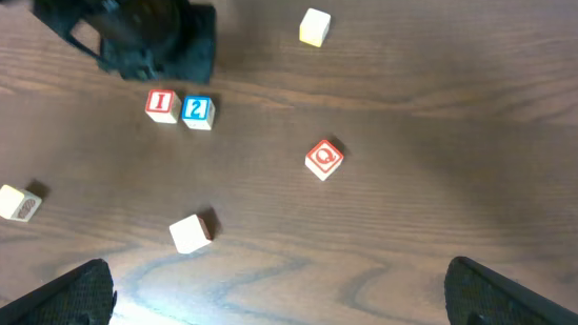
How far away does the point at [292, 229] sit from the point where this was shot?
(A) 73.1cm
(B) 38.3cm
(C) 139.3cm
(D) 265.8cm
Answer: (B) 38.3cm
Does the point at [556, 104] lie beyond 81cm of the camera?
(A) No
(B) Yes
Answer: (A) No
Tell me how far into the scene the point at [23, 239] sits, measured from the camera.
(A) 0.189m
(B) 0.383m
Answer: (B) 0.383m
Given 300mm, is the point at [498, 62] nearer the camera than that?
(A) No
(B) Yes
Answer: (A) No
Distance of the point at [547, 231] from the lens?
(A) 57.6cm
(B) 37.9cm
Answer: (B) 37.9cm
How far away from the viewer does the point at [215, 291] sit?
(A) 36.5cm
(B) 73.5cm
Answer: (A) 36.5cm
